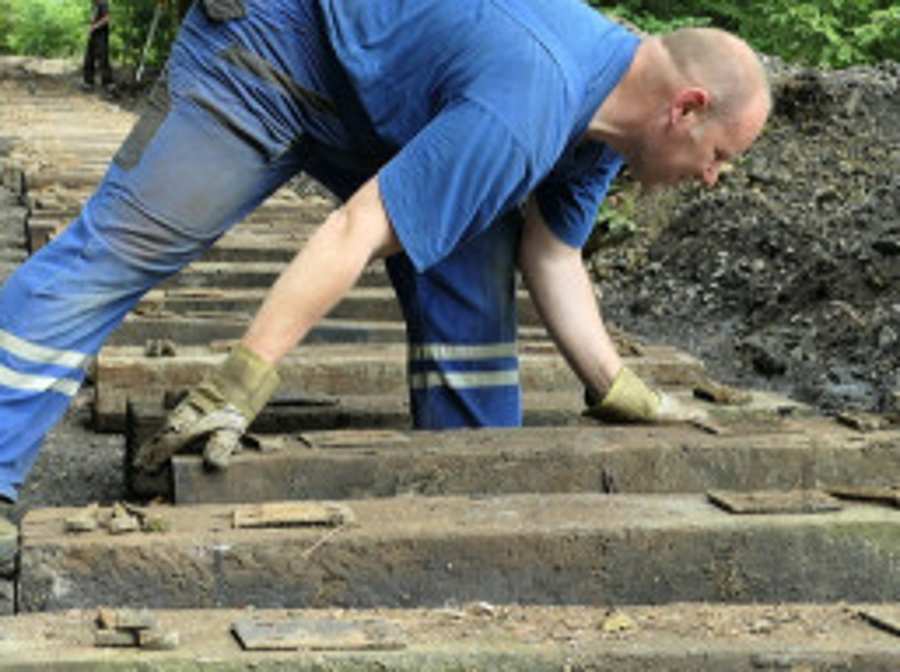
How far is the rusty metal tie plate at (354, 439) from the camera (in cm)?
337.5
